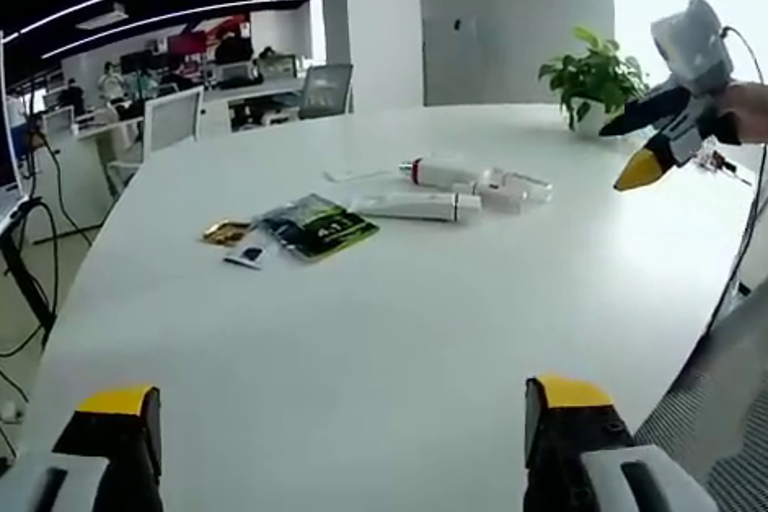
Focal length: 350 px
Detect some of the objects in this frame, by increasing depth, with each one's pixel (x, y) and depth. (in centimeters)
1. white tube: [423, 206], 46.2 cm
2. white tube: [436, 172], 54.8 cm
3. green potted plant: [592, 87], 75.7 cm
4. gray mesh chair: [170, 119], 159.4 cm
5. white office chair: [172, 119], 160.1 cm
6. gray mesh chair: [326, 88], 218.9 cm
7. white office chair: [238, 72], 334.0 cm

